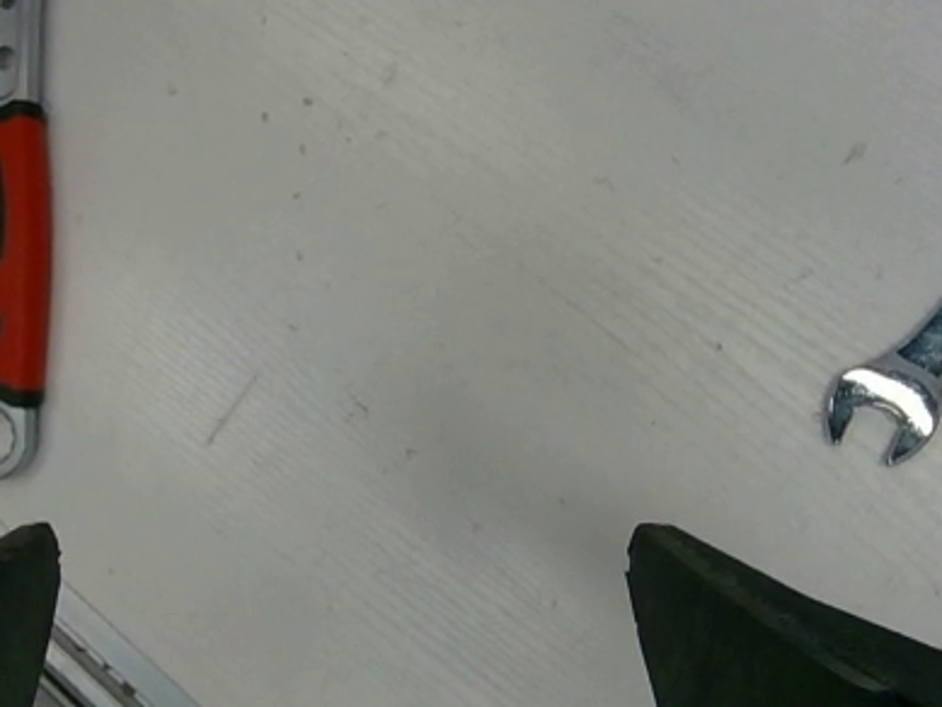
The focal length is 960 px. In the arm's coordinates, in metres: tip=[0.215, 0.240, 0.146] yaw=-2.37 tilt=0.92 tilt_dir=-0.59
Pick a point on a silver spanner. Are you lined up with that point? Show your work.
Silver spanner: pixel (902, 381)
Where the gripper would land, going straight down: (476, 500)
Gap right in the image ≈ 0.123 m
Gap up in the image ≈ 0.033 m
Image right, in the arm's axes = (cos(yaw), sin(yaw)) = (cos(-2.37), sin(-2.37)) = (-0.717, -0.697)
Image up, in the arm's axes = (-sin(yaw), cos(yaw)) = (0.697, -0.717)
Move = gap right · image right + gap up · image up = 0.123 · (-0.717, -0.697) + 0.033 · (0.697, -0.717) = (-0.065, -0.109) m
New position = tip + move = (0.215, 0.240) + (-0.065, -0.109) = (0.150, 0.131) m
Length of the move = √((-0.065)² + (-0.109)²) = 0.127 m
Lined up (within 0.02 m)? 0.127 ≥ 0.02, so no
